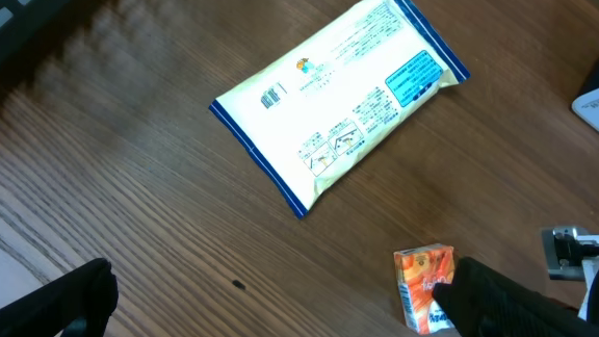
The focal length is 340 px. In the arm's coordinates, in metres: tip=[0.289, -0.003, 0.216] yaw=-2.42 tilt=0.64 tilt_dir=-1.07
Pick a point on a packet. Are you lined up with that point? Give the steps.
Packet: at (312, 111)
Spot straight below the gripper: (242, 234)
Error right in the image ≈ 0.063 m
Error up in the image ≈ 0.117 m
Image right, in the arm's axes = (cos(yaw), sin(yaw)) = (cos(-2.42), sin(-2.42)) = (-0.751, -0.661)
Image up, in the arm's axes = (-sin(yaw), cos(yaw)) = (0.661, -0.751)
Move = error right × image right + error up × image up = 0.063 × (-0.751, -0.661) + 0.117 × (0.661, -0.751) = (0.030, -0.130) m
Target = tip + move = (0.289, -0.003) + (0.030, -0.130) = (0.319, -0.133) m
Length of the move = √(0.030² + (-0.130)²) = 0.133 m
Lined up (within 0.02 m)? 0.133 ≥ 0.02, so no
